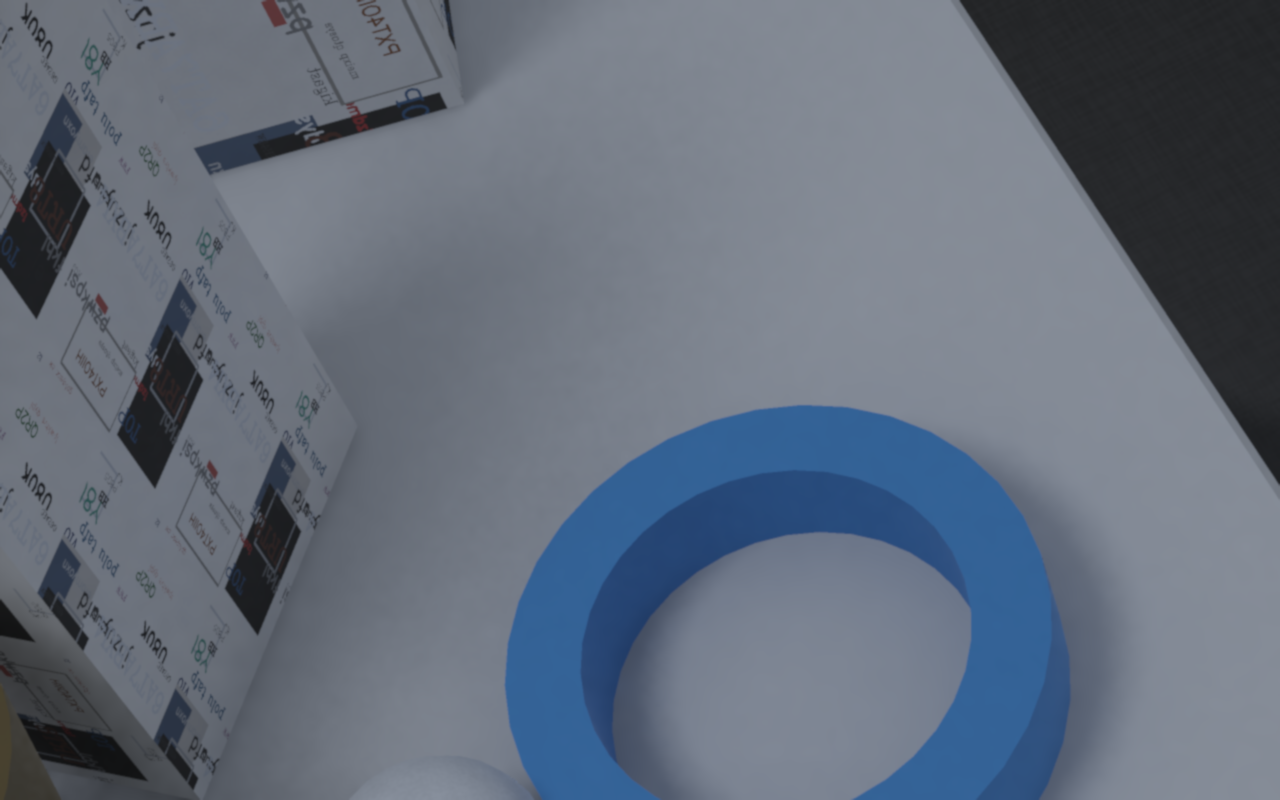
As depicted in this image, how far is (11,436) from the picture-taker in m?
0.609

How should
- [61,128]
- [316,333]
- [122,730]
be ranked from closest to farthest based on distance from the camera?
[61,128]
[122,730]
[316,333]

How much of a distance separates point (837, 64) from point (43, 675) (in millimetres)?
225

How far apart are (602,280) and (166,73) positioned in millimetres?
107

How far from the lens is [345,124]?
30.56 inches

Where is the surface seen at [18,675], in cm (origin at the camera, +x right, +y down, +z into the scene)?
(-12.0, 5.3, 66.4)

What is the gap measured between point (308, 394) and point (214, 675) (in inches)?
2.47

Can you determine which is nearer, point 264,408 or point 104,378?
point 104,378

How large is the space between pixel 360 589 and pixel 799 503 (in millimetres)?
96

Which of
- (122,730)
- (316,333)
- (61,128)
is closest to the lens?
(61,128)

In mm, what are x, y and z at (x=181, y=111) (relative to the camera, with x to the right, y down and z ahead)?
(-102, -64, 765)

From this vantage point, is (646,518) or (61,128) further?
(646,518)

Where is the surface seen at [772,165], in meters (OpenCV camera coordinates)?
(0.029, -0.051, 0.745)

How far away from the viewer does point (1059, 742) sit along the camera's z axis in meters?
0.650

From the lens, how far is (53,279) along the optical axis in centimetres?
61.4

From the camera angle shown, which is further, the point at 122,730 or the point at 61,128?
the point at 122,730

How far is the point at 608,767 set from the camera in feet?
2.120

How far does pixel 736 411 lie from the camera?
0.713 metres

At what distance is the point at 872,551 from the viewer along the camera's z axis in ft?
2.250

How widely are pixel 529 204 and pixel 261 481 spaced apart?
0.099 m

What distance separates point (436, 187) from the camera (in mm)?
766

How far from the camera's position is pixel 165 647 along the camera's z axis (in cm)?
67.0

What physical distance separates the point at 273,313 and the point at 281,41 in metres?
0.085
